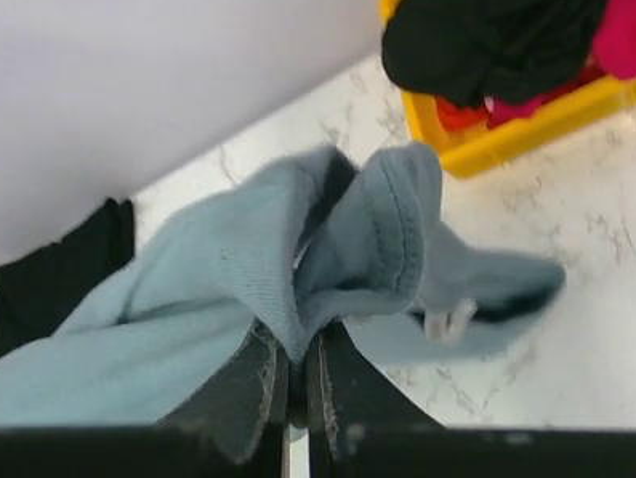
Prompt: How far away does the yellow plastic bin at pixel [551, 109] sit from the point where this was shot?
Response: 522 mm

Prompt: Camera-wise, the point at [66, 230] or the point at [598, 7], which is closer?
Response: the point at [598, 7]

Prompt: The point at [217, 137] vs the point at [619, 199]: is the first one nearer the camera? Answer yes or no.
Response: no

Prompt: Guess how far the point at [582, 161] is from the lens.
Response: 560 mm

